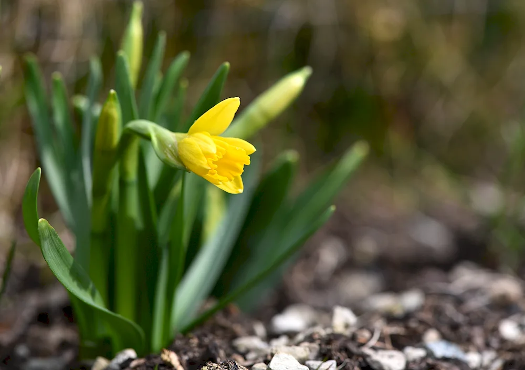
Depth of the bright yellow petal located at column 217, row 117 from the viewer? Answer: 33.3 cm
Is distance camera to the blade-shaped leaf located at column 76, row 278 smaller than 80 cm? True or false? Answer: true
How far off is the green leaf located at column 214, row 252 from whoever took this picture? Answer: 44.7 cm
